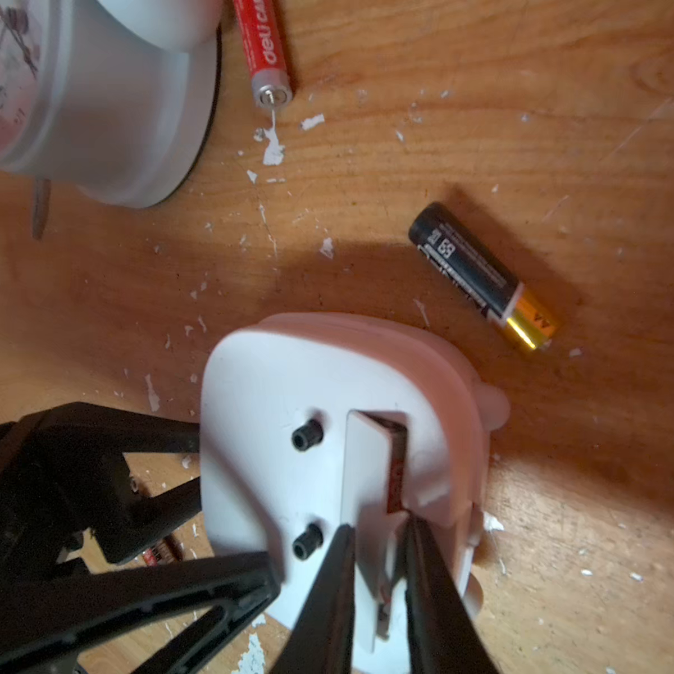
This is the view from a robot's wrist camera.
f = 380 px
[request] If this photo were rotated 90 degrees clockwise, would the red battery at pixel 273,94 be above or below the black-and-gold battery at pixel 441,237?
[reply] above
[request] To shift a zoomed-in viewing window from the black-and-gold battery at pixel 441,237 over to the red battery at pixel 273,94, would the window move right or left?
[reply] left
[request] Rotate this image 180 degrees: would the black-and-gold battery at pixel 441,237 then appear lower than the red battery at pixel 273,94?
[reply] no
